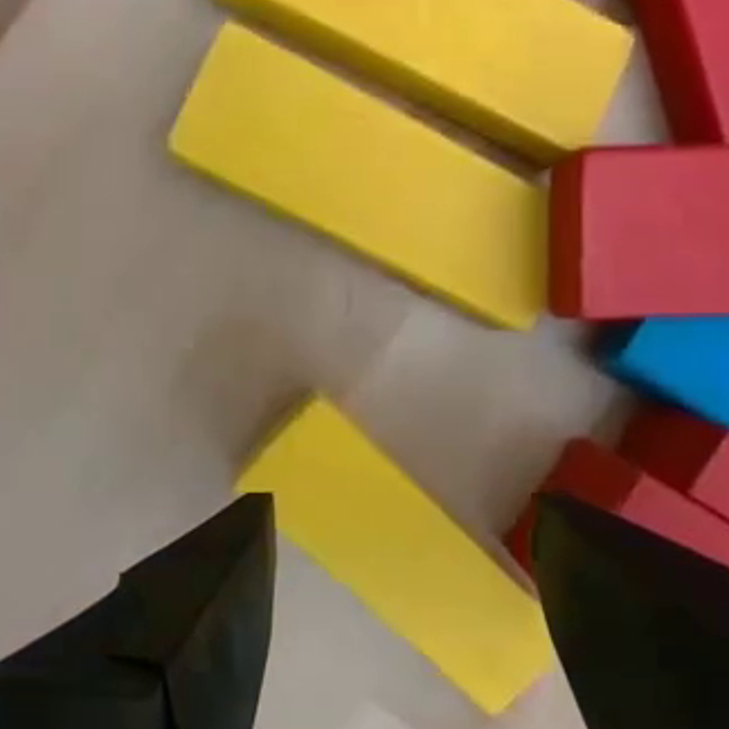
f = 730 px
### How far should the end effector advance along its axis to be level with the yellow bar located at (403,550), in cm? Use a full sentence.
The gripper's remaining advance to be level with the yellow bar located at (403,550) is 2.7 cm.

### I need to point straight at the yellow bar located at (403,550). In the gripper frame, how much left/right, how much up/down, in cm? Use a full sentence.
The in-plane displacement from the gripper axis to the yellow bar located at (403,550) amounts to 0.3 cm to the right and 2.2 cm down.

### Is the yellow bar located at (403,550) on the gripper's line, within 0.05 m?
Yes.

